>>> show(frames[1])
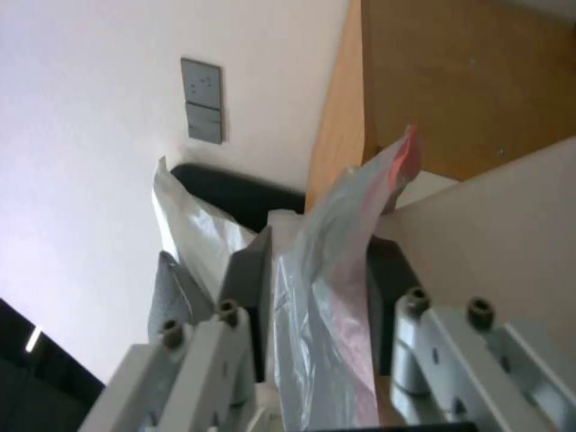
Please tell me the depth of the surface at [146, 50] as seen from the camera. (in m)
0.637 m
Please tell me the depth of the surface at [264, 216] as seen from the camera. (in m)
0.860 m
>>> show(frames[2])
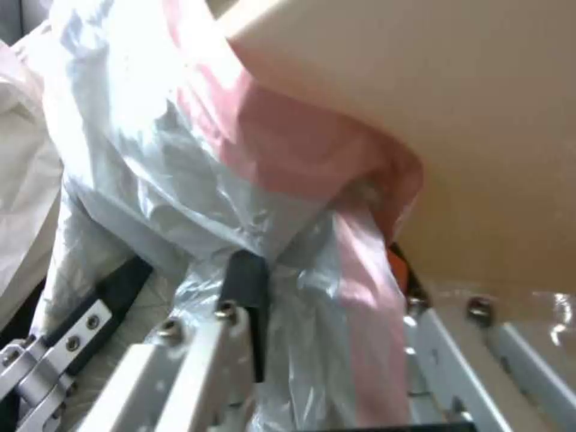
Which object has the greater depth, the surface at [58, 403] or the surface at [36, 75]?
the surface at [36, 75]
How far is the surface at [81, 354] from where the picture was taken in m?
0.139 m
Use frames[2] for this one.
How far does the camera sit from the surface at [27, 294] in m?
0.391 m
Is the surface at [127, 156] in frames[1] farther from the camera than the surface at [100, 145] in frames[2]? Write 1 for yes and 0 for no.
1
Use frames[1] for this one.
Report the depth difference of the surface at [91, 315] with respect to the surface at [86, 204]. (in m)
0.512 m
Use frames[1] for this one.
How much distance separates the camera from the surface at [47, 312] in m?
1.714 m
